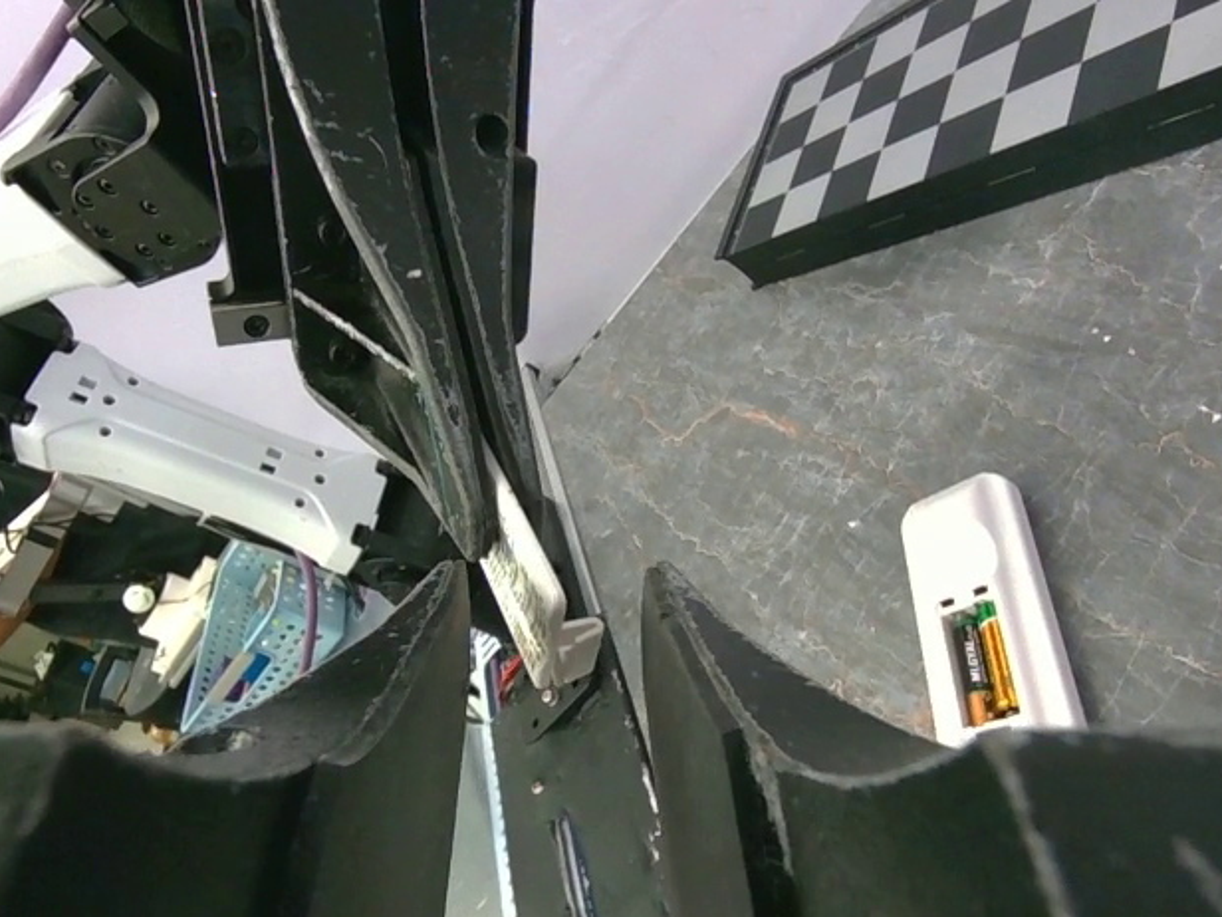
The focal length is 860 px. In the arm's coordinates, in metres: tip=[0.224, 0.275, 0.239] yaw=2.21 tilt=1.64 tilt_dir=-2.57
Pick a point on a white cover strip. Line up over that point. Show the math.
White cover strip: pixel (528, 566)
Spot straight below the gripper: (555, 575)
Gap right in the picture ≈ -0.002 m
Gap up in the picture ≈ 0.000 m
Picture right, in the arm's axes = (cos(yaw), sin(yaw)) = (cos(2.21), sin(2.21)) = (-0.597, 0.803)
Picture up, in the arm's axes = (-sin(yaw), cos(yaw)) = (-0.803, -0.597)
Move = gap right × picture right + gap up × picture up = -0.002 × (-0.597, 0.803) + 0.000 × (-0.803, -0.597) = (0.001, -0.002) m
New position = tip + move = (0.224, 0.275) + (0.001, -0.002) = (0.225, 0.273) m
Length of the move = √(0.001² + (-0.002)²) = 0.002 m
Lined up before the move (within 0.02 m)? 0.002 < 0.02, so yes
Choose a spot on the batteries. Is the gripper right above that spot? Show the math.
Batteries: pixel (980, 665)
Spot straight below the gripper: (555, 575)
Gap right in the picture ≈ -0.014 m, after correcting for the viewing angle (in raw pixels, the point is right of the landing spot)
Gap up in the picture ≈ 0.077 m, after correcting for the viewing angle (in raw pixels, the point is below the landing spot)
Picture right, in the arm's axes = (cos(yaw), sin(yaw)) = (cos(2.21), sin(2.21)) = (-0.597, 0.803)
Picture up, in the arm's axes = (-sin(yaw), cos(yaw)) = (-0.803, -0.597)
Move = gap right × picture right + gap up × picture up = -0.014 × (-0.597, 0.803) + 0.077 × (-0.803, -0.597) = (-0.053, -0.057) m
New position = tip + move = (0.224, 0.275) + (-0.053, -0.057) = (0.171, 0.218) m
Length of the move = √((-0.053)² + (-0.057)²) = 0.078 m
Lined up (within 0.02 m)? 0.078 ≥ 0.02, so no
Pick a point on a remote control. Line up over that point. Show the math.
Remote control: pixel (975, 540)
Spot straight below the gripper: (555, 575)
Gap right in the picture ≈ 0.002 m
Gap up in the picture ≈ 0.124 m
Picture right, in the arm's axes = (cos(yaw), sin(yaw)) = (cos(2.21), sin(2.21)) = (-0.597, 0.803)
Picture up, in the arm's axes = (-sin(yaw), cos(yaw)) = (-0.803, -0.597)
Move = gap right × picture right + gap up × picture up = 0.002 × (-0.597, 0.803) + 0.124 × (-0.803, -0.597) = (-0.101, -0.072) m
New position = tip + move = (0.224, 0.275) + (-0.101, -0.072) = (0.123, 0.203) m
Length of the move = √((-0.101)² + (-0.072)²) = 0.124 m
Lined up before the move (within 0.02 m)? 0.124 ≥ 0.02, so no
